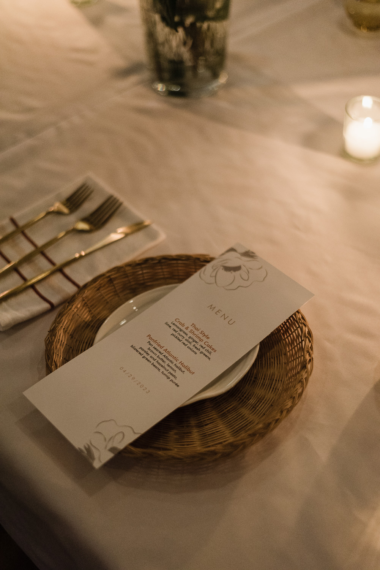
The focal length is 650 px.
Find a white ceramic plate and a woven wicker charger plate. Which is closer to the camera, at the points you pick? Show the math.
White ceramic plate: pixel (145, 304), depth ≈ 69.4 cm
Woven wicker charger plate: pixel (197, 417), depth ≈ 61.8 cm
Depths: 61.8 < 69.4
Closer: woven wicker charger plate
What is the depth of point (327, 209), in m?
0.849
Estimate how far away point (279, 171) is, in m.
0.904
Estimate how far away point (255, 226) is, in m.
0.830
